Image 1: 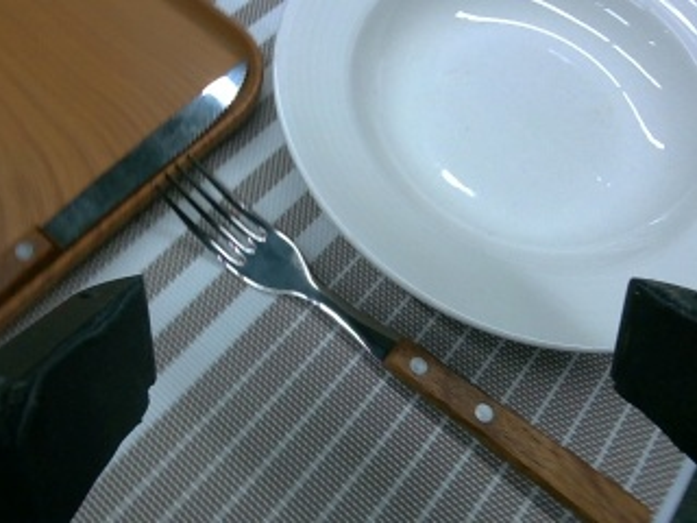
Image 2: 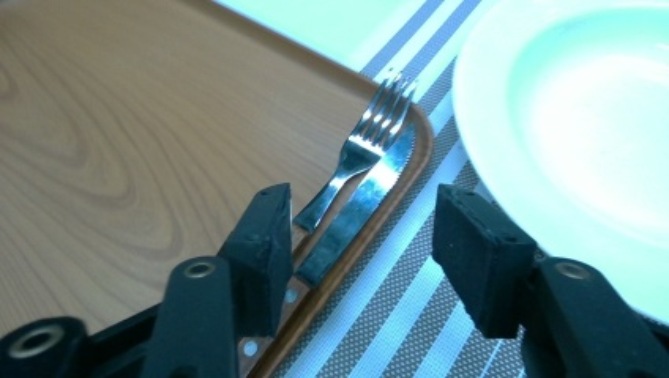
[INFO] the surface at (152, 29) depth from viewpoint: 26.1 cm
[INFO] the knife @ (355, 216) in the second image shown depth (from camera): 17.7 cm
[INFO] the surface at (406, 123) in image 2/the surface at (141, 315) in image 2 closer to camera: the surface at (141, 315) in image 2
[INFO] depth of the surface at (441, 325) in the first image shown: 18.1 cm
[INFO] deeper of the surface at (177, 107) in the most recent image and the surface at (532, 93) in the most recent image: the surface at (177, 107) in the most recent image
